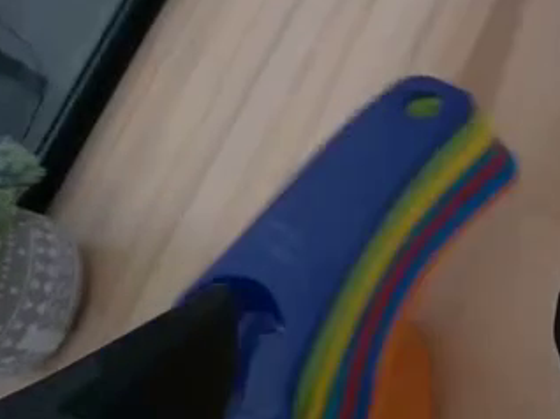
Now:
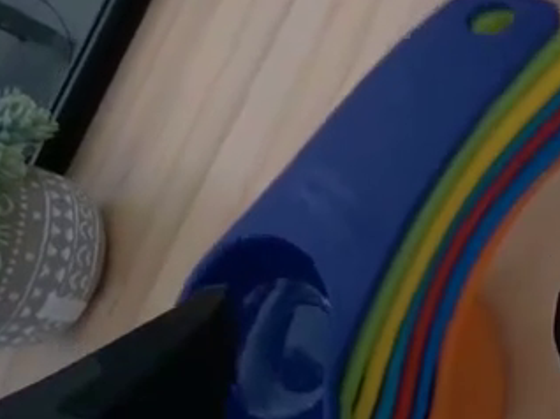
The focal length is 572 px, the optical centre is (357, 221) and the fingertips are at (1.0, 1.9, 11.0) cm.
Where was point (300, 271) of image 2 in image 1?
[263, 305]
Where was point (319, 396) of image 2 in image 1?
[275, 409]
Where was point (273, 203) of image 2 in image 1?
[243, 249]
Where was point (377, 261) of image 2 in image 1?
[325, 296]
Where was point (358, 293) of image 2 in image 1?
[308, 321]
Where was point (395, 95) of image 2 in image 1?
[344, 165]
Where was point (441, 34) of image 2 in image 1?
[382, 116]
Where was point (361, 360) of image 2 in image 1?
[312, 374]
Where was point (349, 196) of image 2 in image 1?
[305, 244]
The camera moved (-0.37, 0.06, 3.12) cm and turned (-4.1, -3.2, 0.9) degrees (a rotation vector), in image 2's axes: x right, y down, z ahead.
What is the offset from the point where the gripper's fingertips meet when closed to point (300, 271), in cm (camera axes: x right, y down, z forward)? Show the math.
Same point in image 1: (263, 305)
Lens distortion: small
Corrected for the turn = (263, 305) rotated by (4.1, 3.2, -0.9) degrees = (297, 264)
Shift in y = 264 - 271 = -7 px, too small to triangulate
Depth by eye ~ 13.2 cm
Right of the camera = (x - centre x) * depth / focal length = (300 - 357) * 13.2 / 572 = -1.3 cm
Down from the camera = (y - centre y) * depth / focal length = (271 - 221) * 13.2 / 572 = 1.2 cm
Offset = (right, down, depth) - fingertips = (-1.3, 1.2, 13.2) - (1.0, 1.9, 11.0) = (-2.3, -0.7, 2.2) cm
Between the fingers? no
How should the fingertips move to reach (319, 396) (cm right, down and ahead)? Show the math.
Same point in image 1: (275, 409)
Lens distortion: small
Corrected for the turn = (275, 409) rotated by (4.1, 3.2, -0.9) degrees = (311, 365)
Shift in y = 365 - 396 = -31 px
Pixels from centre = 365 - 221 = 144 px
Depth = (focal length * move down - pixels from centre * move ahead) / shift = (572 * 0.06 - 144 * 3.12) / (-31) = (34.32 - 449.28) / (-31) = -414.96 / (-31) = 13.4 cm
Right of the camera = (x - centre x) * depth / focal length = (319 - 357) * 13.4 / 572 = -0.9 cm
Down from the camera = (y - centre y) * depth / focal length = (396 - 221) * 13.4 / 572 = 4.1 cm
Offset = (right, down, depth) - fingertips = (-0.9, 4.1, 13.4) - (1.0, 1.9, 11.0) = (-1.9, 2.2, 2.4) cm
Between the fingers? no
